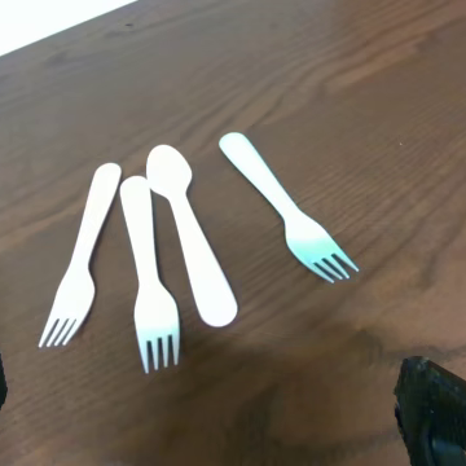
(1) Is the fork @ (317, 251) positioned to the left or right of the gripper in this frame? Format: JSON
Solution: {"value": "right"}
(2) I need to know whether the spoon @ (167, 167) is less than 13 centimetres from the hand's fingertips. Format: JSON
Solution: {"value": false}
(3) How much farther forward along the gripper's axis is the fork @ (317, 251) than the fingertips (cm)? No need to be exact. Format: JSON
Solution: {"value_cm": 16}
